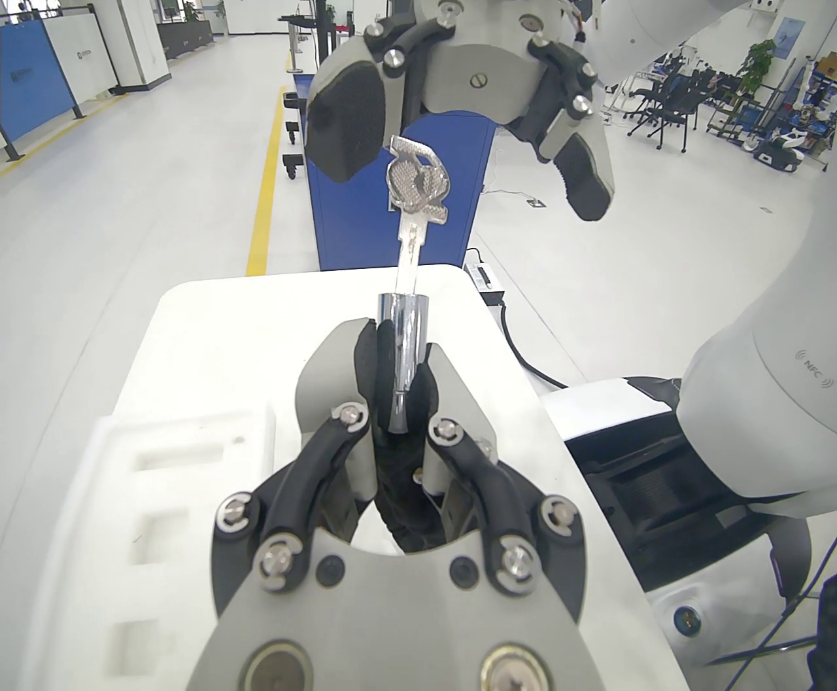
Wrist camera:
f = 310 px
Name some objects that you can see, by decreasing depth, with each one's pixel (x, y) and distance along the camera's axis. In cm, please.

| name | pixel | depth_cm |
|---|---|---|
| black office chair | [684, 100] | 370.5 |
| white power adapter box | [486, 281] | 156.4 |
| blue cabinet | [356, 227] | 114.4 |
| white foam tray | [125, 601] | 25.3 |

